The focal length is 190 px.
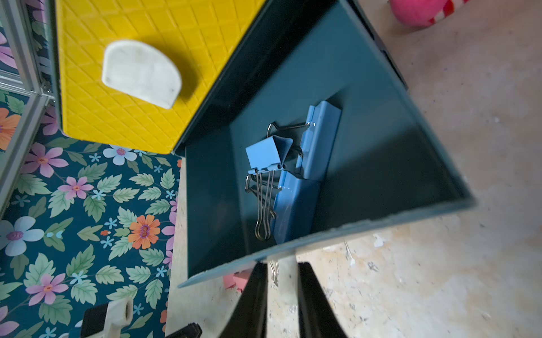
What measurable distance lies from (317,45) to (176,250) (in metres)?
0.665

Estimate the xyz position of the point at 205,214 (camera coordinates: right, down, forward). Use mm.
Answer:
(-72, 45, 186)

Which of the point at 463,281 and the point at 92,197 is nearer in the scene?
the point at 463,281

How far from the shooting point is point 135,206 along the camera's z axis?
26.65 inches

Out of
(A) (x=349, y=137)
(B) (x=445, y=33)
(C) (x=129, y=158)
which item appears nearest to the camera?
(A) (x=349, y=137)

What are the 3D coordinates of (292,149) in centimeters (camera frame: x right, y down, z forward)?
(1.1, -1.1, 14.9)

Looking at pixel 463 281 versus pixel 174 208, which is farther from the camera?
pixel 174 208

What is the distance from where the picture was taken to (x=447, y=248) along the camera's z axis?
143 millimetres

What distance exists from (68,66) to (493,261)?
0.892ft

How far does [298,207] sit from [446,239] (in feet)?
0.377

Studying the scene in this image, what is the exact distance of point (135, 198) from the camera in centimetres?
68.4

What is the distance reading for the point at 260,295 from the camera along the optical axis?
7.5 cm

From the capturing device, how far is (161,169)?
765mm

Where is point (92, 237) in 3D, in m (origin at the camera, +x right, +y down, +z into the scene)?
(-0.581, 0.211, 0.589)

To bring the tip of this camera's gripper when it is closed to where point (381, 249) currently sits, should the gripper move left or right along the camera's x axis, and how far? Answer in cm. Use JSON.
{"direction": "right", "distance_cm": 9.4}

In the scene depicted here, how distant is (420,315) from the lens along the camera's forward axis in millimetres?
148

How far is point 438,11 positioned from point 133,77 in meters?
0.214

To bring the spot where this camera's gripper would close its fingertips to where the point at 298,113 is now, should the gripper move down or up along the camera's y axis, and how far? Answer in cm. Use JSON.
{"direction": "up", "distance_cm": 9.0}

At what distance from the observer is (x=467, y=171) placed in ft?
0.465

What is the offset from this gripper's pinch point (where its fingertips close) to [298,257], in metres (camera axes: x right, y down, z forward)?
(0.024, 0.058, 0.143)

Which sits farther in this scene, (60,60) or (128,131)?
(128,131)

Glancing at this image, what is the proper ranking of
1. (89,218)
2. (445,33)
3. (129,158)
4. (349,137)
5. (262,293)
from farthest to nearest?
(129,158) > (89,218) > (445,33) > (349,137) > (262,293)

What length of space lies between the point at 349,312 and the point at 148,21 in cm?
25.6

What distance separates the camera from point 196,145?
7.64 inches

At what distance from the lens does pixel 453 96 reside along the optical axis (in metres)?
0.154

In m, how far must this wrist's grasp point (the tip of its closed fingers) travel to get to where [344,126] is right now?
0.094

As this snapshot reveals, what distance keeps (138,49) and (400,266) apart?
22.8cm
